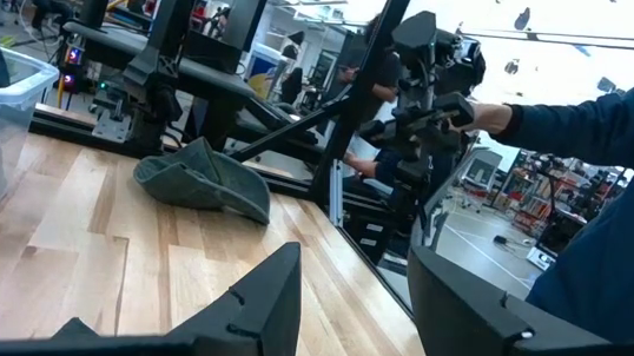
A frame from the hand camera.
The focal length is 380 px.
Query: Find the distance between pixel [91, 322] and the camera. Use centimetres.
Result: Looks like 29.8 centimetres.
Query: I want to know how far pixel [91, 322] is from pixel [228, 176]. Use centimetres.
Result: Straight line: 34.9 centimetres.
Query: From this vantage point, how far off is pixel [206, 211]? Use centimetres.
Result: Roughly 56.1 centimetres.
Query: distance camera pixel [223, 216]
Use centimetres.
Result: Around 56.5 centimetres.
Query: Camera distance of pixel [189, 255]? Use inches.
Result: Pixel [189, 255] sits about 17.3 inches away.
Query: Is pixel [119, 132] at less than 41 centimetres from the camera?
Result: no
